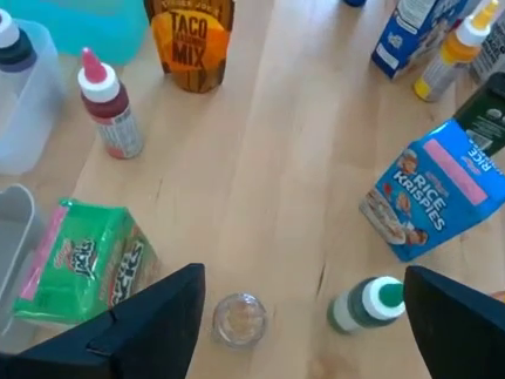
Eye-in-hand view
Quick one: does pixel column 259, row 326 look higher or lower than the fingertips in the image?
Lower
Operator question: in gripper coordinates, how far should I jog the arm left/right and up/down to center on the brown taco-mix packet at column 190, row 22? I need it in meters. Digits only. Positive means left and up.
0.080, 0.101
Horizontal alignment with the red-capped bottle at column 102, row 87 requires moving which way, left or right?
left
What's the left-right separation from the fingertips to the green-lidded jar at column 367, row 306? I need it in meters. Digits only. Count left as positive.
-0.056
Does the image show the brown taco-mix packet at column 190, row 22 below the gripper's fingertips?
No
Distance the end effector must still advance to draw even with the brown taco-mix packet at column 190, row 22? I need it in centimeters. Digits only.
27.6
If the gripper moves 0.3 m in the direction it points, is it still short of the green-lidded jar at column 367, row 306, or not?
No
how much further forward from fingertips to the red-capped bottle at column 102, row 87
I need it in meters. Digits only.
0.201
